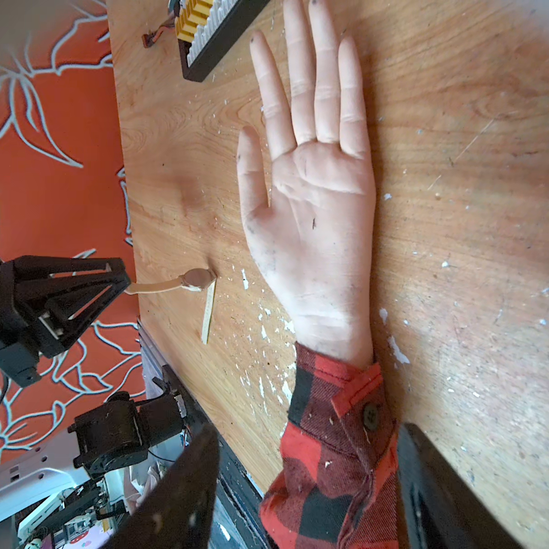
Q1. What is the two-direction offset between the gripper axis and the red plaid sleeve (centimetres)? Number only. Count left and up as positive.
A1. (-1.1, -10.4)

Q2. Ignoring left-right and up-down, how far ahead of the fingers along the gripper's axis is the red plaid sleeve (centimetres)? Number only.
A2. 3.8

